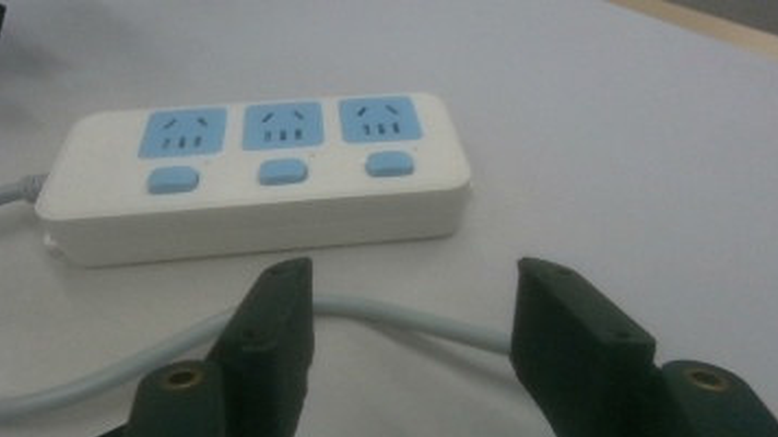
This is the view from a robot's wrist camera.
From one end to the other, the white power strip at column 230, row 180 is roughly six inches.
